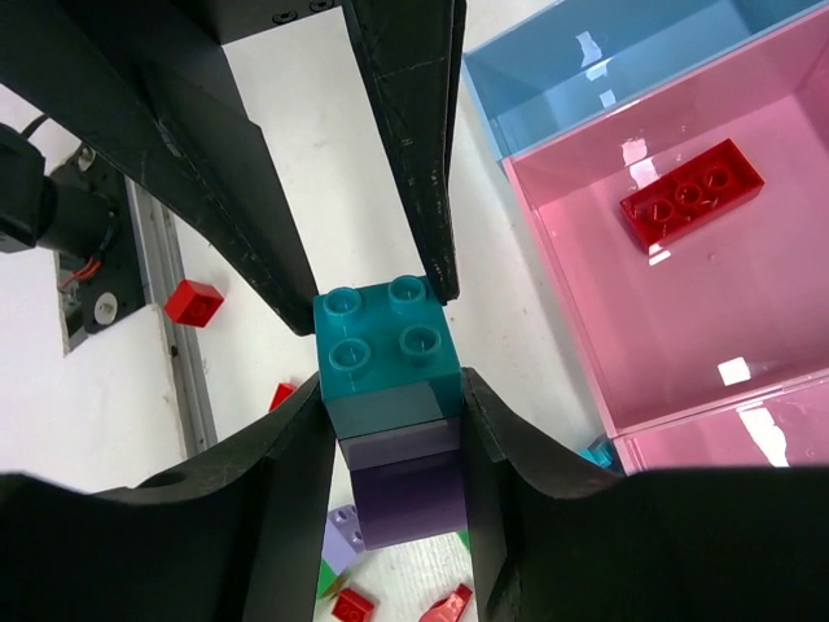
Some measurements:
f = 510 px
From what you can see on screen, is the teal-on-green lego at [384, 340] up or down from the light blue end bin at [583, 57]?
down
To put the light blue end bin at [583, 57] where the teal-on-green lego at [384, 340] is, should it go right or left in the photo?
left
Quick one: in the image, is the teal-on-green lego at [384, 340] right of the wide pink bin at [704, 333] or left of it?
left
